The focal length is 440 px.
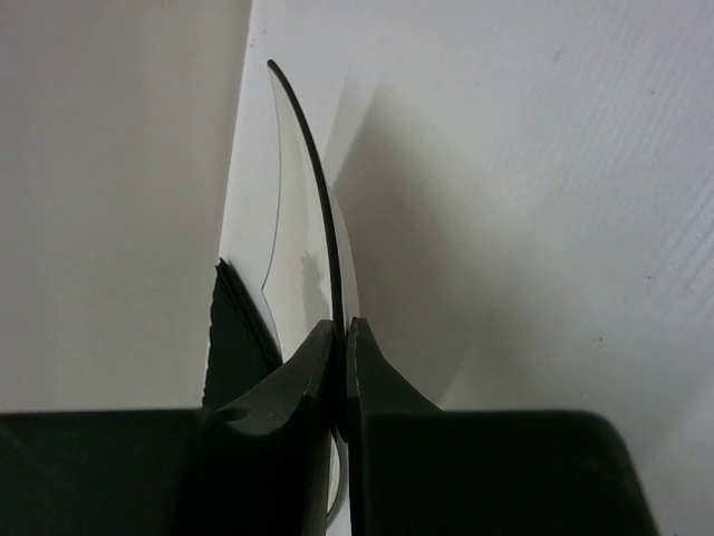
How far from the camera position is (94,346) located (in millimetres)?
641

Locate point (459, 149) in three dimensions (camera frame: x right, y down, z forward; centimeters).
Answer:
(4.8, -5.9, 21.4)

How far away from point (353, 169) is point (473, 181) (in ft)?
0.38

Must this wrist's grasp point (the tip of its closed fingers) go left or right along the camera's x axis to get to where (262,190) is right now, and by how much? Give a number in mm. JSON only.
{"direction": "left", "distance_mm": 97}

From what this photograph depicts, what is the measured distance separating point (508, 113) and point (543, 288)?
77 mm

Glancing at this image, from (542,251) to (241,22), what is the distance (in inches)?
19.19

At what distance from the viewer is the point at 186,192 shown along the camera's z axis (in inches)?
23.11

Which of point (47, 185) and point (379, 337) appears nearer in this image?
point (379, 337)

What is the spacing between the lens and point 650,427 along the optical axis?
5.52 inches

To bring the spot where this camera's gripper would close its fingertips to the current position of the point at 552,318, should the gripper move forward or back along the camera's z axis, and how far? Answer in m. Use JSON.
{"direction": "forward", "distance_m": 0.022}

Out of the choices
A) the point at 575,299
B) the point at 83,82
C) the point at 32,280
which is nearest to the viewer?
the point at 575,299

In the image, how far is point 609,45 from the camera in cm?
15.0

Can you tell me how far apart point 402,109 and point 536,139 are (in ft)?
0.33

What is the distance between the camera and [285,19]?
417 millimetres

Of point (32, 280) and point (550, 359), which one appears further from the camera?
point (32, 280)

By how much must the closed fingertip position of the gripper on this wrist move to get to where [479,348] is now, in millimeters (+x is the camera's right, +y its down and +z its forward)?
(61, 17, 55)

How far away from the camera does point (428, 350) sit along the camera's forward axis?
0.23 metres

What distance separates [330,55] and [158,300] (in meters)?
0.47

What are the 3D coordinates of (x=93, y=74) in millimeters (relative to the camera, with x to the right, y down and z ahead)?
(-287, -213, 471)

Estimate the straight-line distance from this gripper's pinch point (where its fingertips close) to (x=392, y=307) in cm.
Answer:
11.7

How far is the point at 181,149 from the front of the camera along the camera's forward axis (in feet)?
1.82

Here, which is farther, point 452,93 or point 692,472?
point 452,93

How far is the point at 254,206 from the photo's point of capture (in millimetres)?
488

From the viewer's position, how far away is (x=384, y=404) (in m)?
0.08

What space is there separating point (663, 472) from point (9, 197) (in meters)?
0.62

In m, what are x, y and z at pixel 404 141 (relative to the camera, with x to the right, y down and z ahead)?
(0.026, -0.075, 0.253)

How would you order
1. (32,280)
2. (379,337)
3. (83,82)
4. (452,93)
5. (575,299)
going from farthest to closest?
(32,280) → (83,82) → (379,337) → (452,93) → (575,299)
